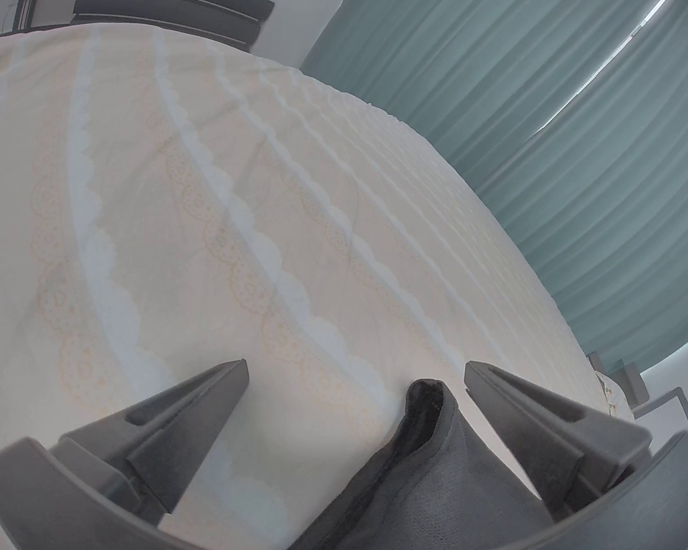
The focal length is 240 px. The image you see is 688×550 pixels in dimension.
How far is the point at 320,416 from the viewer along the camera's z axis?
96 millimetres

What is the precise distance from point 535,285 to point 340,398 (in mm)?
820

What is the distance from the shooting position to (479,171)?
110.2cm

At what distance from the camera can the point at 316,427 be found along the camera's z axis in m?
0.092

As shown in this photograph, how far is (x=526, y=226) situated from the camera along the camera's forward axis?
41.42 inches

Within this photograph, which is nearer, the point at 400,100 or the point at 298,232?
the point at 298,232

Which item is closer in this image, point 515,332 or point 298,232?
point 298,232

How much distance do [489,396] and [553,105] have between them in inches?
58.97

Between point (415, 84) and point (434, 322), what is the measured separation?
153.8cm

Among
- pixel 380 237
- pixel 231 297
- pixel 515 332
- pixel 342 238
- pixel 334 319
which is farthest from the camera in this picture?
pixel 515 332

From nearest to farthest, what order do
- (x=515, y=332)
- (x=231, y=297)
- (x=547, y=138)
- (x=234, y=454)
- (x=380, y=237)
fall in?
(x=234, y=454) → (x=231, y=297) → (x=380, y=237) → (x=515, y=332) → (x=547, y=138)

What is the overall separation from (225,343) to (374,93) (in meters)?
1.709

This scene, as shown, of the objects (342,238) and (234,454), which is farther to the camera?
(342,238)

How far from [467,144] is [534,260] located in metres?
0.751

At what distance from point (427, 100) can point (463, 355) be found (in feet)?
4.851

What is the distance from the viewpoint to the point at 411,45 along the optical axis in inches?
39.86

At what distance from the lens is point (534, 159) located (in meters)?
0.914

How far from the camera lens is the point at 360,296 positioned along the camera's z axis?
152 millimetres

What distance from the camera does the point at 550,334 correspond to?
44.3cm

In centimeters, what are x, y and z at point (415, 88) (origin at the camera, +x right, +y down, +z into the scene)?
(42.4, -111.1, 112.1)

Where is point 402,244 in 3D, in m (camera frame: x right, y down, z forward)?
(0.057, -0.029, 0.224)

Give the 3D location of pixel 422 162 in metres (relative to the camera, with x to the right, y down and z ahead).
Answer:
(0.199, -0.282, 0.540)

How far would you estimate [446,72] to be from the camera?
98.7 centimetres
